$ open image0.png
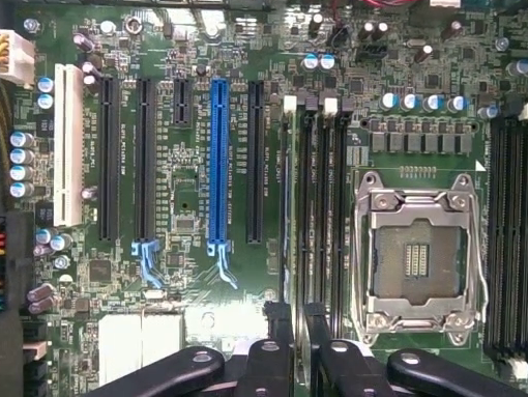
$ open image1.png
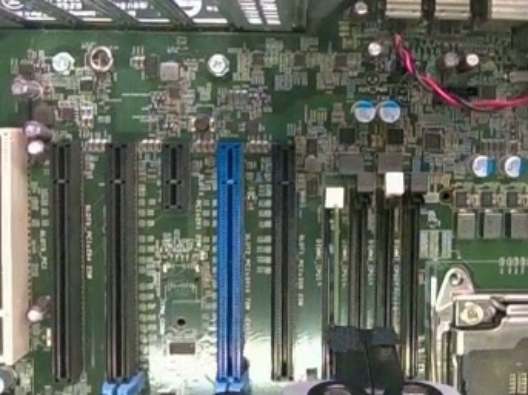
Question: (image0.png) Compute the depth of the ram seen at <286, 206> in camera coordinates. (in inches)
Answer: 9.3

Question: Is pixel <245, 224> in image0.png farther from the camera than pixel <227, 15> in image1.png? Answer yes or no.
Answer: Yes

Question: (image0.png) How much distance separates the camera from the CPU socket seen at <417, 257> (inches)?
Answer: 9.3

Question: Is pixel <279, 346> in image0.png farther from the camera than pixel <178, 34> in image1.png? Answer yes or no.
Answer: No

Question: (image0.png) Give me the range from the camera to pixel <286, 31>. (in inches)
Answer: 9.2

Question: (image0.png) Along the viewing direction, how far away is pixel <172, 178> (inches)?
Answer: 9.3

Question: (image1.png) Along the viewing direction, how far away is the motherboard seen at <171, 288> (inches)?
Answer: 9.6

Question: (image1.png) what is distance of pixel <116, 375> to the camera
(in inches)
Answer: 9.4

